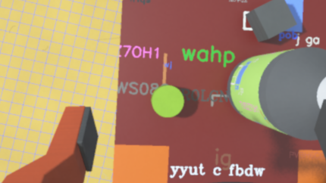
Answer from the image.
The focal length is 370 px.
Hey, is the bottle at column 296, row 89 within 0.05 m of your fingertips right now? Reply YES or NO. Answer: NO.
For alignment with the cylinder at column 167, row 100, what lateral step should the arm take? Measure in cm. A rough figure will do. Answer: Left: 2 cm.
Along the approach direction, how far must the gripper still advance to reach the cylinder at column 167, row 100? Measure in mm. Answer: About 144 mm.
